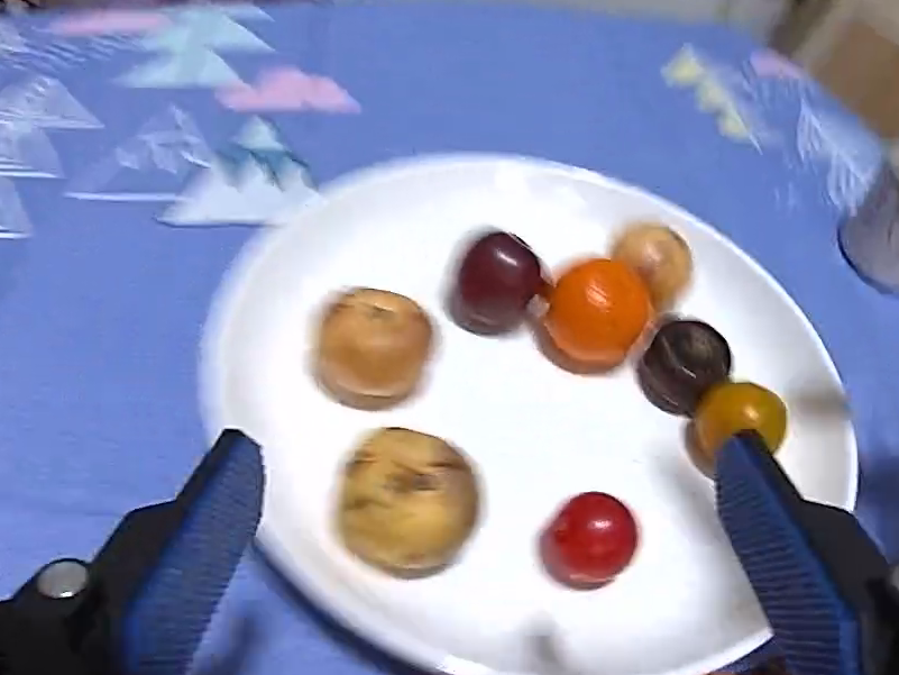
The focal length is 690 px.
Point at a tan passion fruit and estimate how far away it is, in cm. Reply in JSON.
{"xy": [657, 253], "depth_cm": 30.8}
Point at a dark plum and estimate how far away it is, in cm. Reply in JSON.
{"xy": [496, 281], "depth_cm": 28.2}
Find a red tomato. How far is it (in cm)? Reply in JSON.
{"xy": [589, 539], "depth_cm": 20.7}
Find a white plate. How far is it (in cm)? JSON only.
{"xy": [500, 208], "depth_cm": 34.6}
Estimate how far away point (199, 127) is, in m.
0.389
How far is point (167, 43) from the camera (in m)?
0.452
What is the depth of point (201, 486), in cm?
9.4
